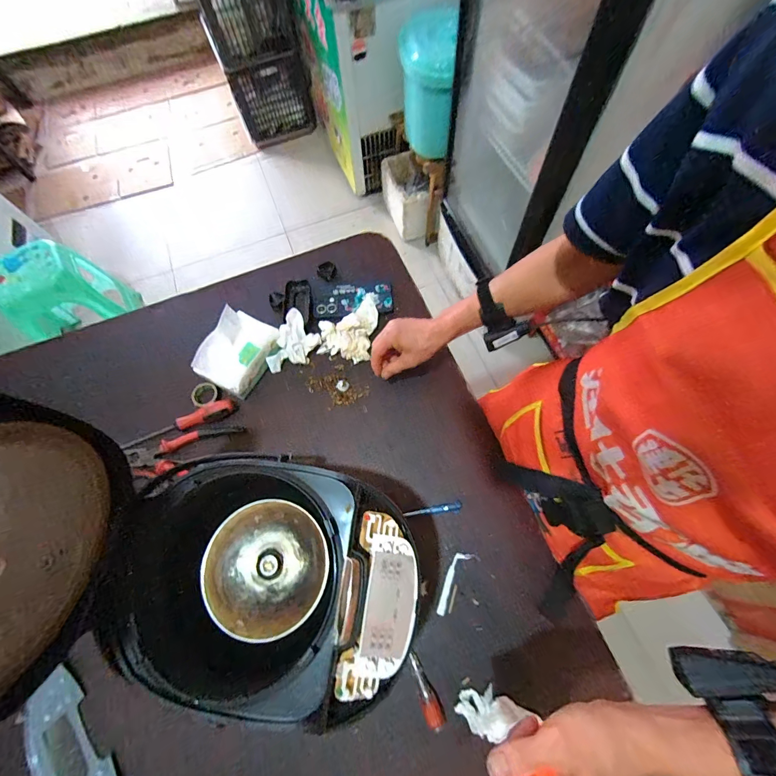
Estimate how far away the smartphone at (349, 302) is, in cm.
70.5
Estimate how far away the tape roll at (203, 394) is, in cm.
64.0
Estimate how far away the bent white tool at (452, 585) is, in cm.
53.1
